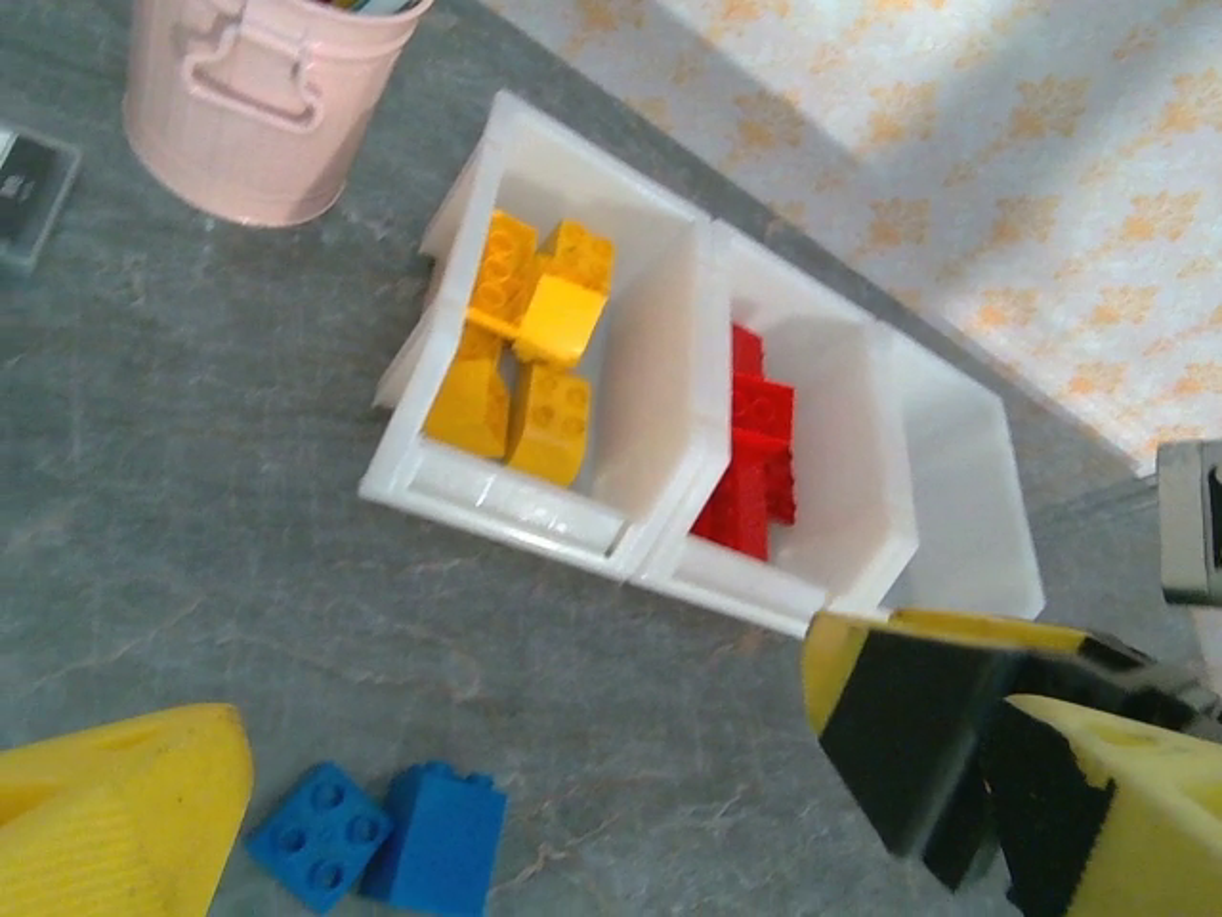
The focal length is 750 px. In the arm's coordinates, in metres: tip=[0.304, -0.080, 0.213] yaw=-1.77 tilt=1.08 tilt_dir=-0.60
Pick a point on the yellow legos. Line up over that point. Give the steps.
Yellow legos: pixel (520, 342)
Going straight down, the gripper lands at: (266, 811)
Gap right in the image ≈ 0.069 m
Gap up in the image ≈ 0.194 m
Image right, in the arm's axes = (cos(yaw), sin(yaw)) = (cos(-1.77), sin(-1.77)) = (-0.198, -0.980)
Image up, in the arm's axes = (-sin(yaw), cos(yaw)) = (0.980, -0.198)
Move = gap right * image right + gap up * image up = 0.069 * (-0.198, -0.980) + 0.194 * (0.980, -0.198) = (0.176, -0.106) m
Goal = tip + move = (0.304, -0.080) + (0.176, -0.106) = (0.480, -0.186) m
Distance to move = sqrt(0.176^2 + (-0.106)^2) = 0.205 m
Lined up already (within 0.02 m)? 0.205 >= 0.02, so no
